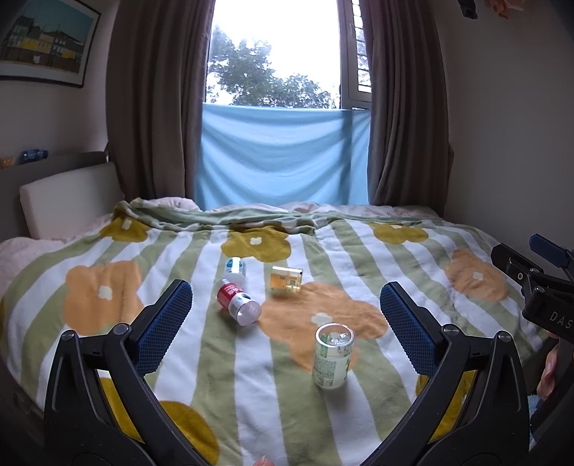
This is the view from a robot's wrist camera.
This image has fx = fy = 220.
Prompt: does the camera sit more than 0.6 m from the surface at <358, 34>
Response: Yes

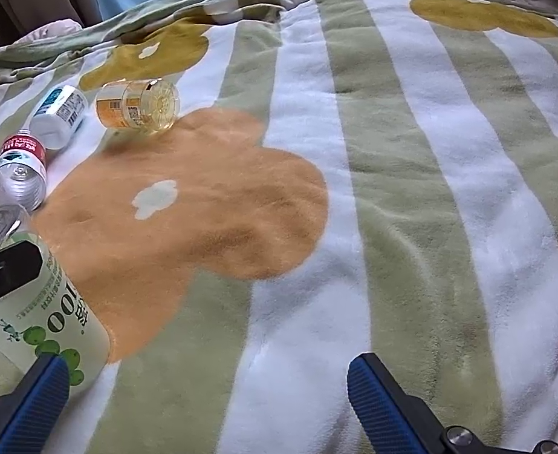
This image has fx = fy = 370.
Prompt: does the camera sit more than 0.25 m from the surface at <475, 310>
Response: No

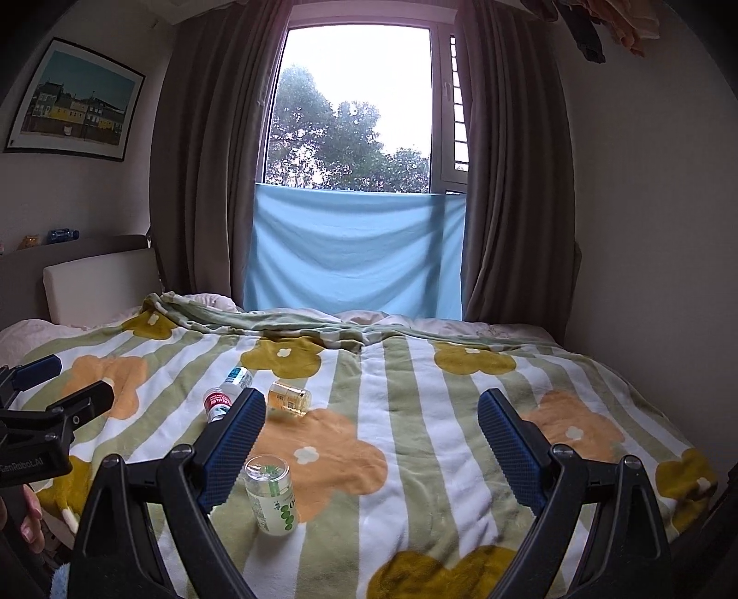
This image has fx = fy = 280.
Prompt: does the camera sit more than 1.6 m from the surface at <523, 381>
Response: No

